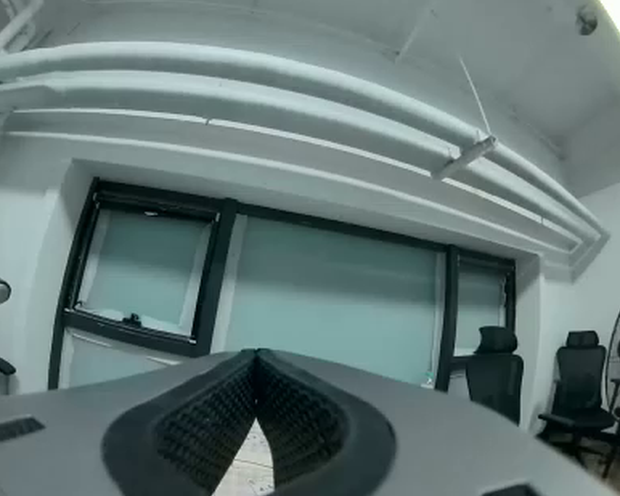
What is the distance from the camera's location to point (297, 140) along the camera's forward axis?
114.7cm

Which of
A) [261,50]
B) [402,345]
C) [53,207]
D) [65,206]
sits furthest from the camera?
[402,345]

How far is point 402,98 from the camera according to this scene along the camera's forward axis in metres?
0.84

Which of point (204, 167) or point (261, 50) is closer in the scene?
point (204, 167)

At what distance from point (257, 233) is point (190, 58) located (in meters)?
1.01

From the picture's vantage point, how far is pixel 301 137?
1.14 m

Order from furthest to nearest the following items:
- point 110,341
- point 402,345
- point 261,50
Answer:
1. point 402,345
2. point 261,50
3. point 110,341

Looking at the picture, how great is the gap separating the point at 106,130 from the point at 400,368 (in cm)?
235.8

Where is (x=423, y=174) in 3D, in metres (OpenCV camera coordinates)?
(0.673, -0.419, 1.357)

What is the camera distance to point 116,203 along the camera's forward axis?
3.749 feet

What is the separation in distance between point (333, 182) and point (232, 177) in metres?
0.54

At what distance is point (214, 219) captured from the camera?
1332 millimetres

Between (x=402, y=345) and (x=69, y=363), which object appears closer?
(x=69, y=363)

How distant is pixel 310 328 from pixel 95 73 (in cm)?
176.8

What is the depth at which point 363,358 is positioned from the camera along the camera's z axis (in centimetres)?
153.4

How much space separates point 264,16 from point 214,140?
45.35 inches

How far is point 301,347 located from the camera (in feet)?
4.68

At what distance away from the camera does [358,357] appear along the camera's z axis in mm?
1525

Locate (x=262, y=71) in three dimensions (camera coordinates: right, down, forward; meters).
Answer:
(-0.144, -0.612, 0.704)

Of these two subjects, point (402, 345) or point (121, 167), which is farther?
point (402, 345)

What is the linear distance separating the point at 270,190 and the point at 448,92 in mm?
1825

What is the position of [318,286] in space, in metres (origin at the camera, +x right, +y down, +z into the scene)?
(0.057, 0.241, 1.520)

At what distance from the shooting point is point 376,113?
87.1 cm
